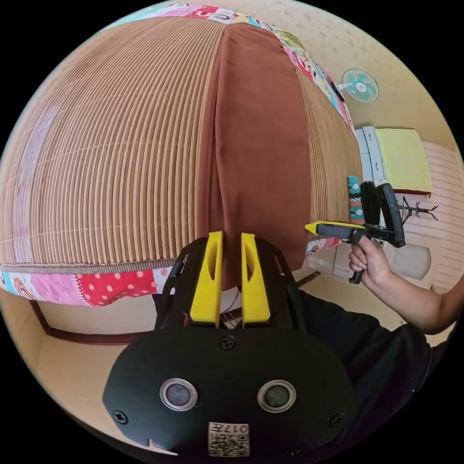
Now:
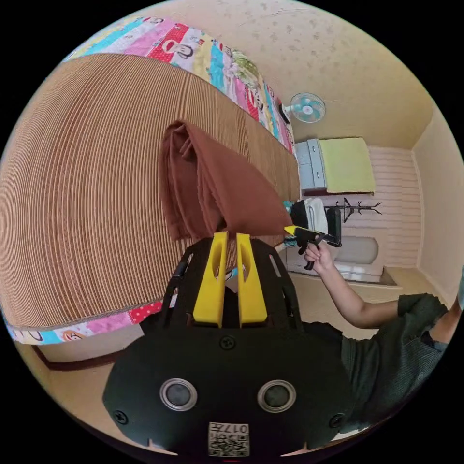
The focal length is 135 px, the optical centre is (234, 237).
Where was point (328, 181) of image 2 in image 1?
[387, 175]
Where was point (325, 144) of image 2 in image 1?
[381, 134]
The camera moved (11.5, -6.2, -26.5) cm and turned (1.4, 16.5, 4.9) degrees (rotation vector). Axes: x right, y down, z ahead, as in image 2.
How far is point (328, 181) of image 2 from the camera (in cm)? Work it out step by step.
Match in image 1: (387, 175)
Lens distortion: too large to triangulate
Estimated depth ~ 186.5 cm
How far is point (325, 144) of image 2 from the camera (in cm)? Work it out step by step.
Match in image 1: (381, 134)
Lens distortion: too large to triangulate
Estimated depth ~ 168.1 cm
